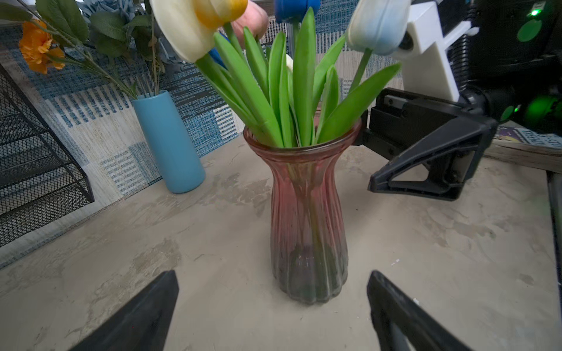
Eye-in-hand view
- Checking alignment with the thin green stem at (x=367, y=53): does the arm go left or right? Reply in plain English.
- In this image, the thin green stem at (x=367, y=53) sits on the gripper's right.
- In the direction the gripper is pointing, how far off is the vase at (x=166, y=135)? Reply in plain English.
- Counting only the direction the gripper points, the vase at (x=166, y=135) is ahead of the jaw tips by 34.8 centimeters.
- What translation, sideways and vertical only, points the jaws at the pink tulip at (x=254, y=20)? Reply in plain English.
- Aligning the claw with the pink tulip at (x=254, y=20) in the end effector's frame takes 0.9 centimeters to the left and 11.6 centimeters up.
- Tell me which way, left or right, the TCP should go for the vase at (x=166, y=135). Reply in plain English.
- To line up with the vase at (x=166, y=135), the gripper must shift left.
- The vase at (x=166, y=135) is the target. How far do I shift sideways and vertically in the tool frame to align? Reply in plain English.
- The in-plane displacement from the gripper axis to the vase at (x=166, y=135) amounts to 21.5 centimeters to the left and 4.0 centimeters down.
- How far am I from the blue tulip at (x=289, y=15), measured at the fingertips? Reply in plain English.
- The straight-line distance between the gripper tips and the blue tulip at (x=289, y=15) is 16.2 centimeters.
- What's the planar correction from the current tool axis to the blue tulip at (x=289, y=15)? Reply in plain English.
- The alignment correction needed for the blue tulip at (x=289, y=15) in the end effector's frame is 1.7 centimeters to the right and 11.7 centimeters up.
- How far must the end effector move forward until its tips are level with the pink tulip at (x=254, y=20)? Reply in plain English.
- The forward distance from the fingertips along the gripper's pointing direction to the pink tulip at (x=254, y=20) is 12.3 centimeters.
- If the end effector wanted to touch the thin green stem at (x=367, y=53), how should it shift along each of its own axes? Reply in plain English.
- The TCP reaches the thin green stem at (x=367, y=53) after a tool-frame translation of 6.4 centimeters to the right, 9.4 centimeters up and 8.1 centimeters forward.
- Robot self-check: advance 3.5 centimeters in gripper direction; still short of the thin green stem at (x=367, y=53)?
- yes
